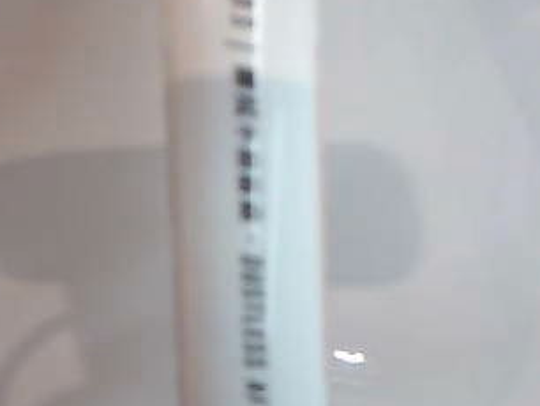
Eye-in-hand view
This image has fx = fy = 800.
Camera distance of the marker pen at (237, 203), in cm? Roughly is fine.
The depth is 7 cm.
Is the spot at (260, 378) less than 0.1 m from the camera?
yep
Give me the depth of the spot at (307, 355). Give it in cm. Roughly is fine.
I'd say 8 cm.
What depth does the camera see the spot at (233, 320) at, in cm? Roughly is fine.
About 7 cm from the camera.
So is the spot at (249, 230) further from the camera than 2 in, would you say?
yep
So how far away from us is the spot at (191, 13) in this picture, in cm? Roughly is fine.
About 7 cm from the camera.
